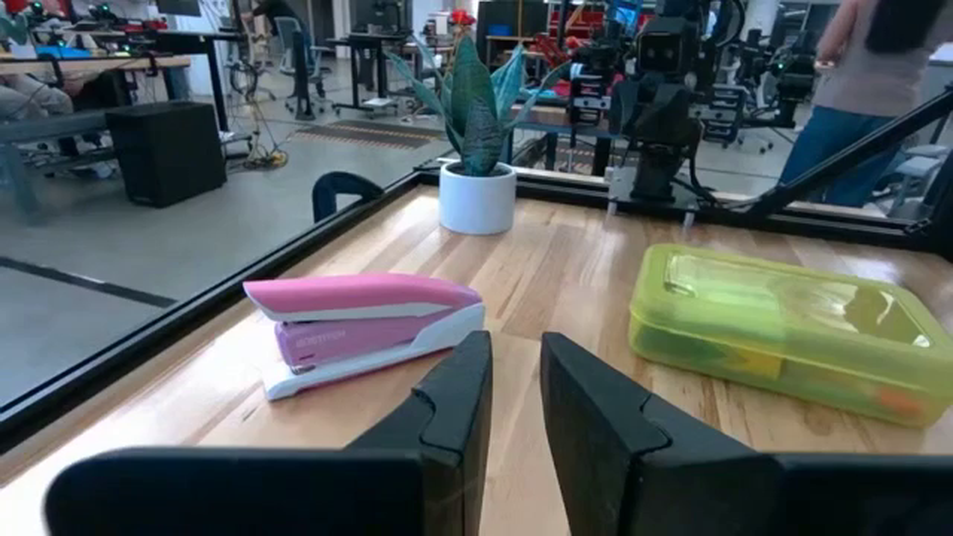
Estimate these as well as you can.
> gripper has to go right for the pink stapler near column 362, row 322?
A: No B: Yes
A
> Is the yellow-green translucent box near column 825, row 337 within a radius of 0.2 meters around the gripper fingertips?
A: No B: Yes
A
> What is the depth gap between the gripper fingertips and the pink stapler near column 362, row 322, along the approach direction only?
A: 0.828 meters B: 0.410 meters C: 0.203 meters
C
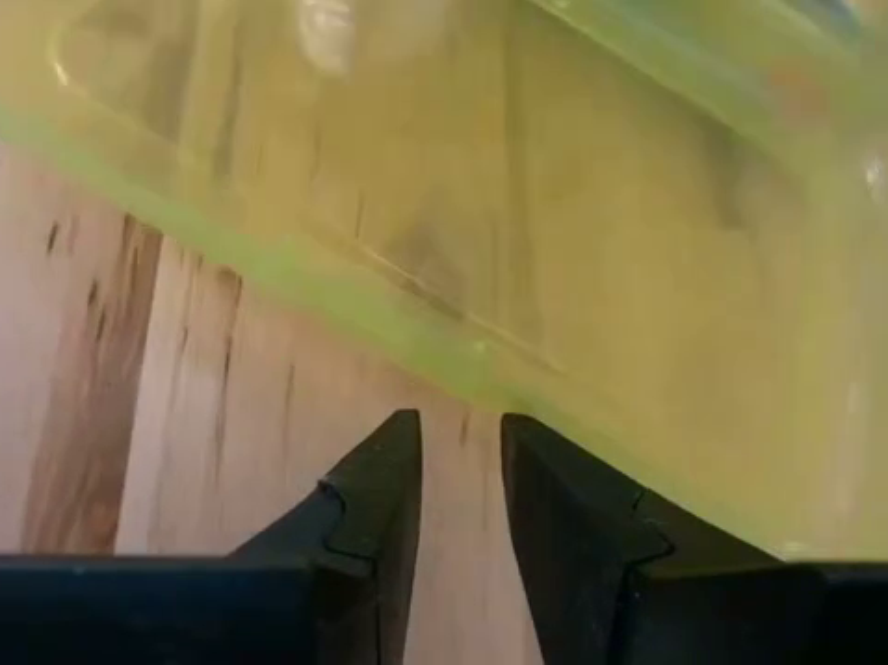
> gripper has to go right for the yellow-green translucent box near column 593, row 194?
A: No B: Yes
B
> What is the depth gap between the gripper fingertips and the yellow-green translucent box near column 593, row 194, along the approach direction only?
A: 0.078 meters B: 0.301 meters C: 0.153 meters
A
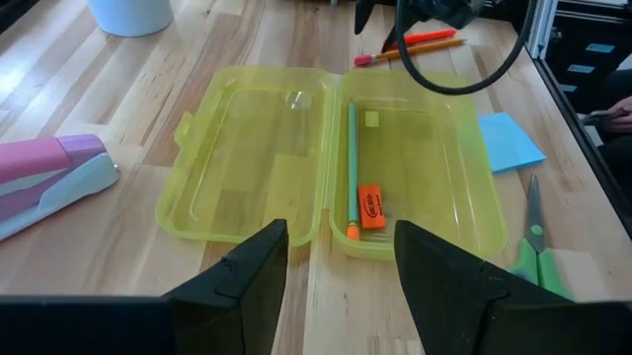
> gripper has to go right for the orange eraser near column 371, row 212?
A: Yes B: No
A
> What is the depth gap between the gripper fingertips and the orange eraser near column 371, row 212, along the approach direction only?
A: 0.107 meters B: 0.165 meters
B
